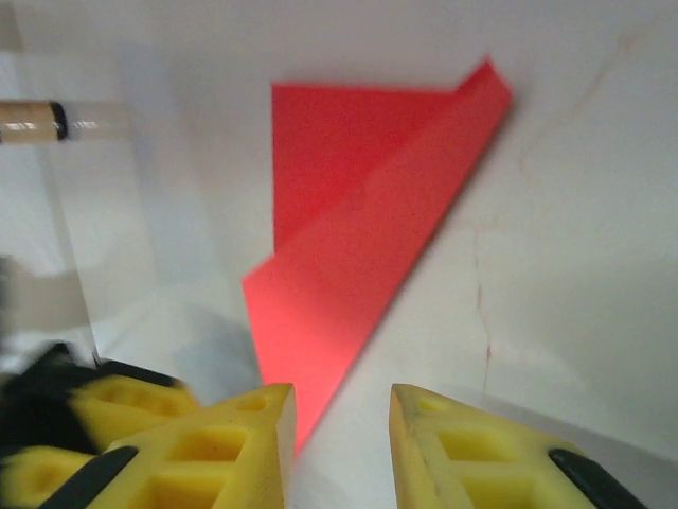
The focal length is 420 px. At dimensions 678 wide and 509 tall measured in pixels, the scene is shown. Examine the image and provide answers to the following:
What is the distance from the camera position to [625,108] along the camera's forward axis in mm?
77

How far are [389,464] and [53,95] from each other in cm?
54.8

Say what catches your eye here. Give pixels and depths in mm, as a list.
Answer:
- red paper (350, 212): 134 mm

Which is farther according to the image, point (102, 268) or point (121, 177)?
point (102, 268)

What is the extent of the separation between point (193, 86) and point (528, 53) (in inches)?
6.64

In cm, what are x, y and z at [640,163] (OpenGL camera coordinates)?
(5.7, 1.7, -7.7)

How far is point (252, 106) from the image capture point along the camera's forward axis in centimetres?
17.0

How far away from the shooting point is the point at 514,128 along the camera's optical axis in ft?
0.306

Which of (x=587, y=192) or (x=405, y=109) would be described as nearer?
(x=587, y=192)

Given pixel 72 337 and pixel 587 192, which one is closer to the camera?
pixel 587 192

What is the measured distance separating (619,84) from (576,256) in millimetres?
34

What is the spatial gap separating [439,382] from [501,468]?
0.069 metres

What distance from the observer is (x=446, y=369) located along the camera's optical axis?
0.124 metres

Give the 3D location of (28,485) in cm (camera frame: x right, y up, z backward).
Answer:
(-10.2, -7.6, -13.6)

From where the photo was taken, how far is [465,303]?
0.373 feet

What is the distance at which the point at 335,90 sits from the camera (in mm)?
132

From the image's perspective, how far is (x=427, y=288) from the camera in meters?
0.123

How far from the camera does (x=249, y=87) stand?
169 millimetres
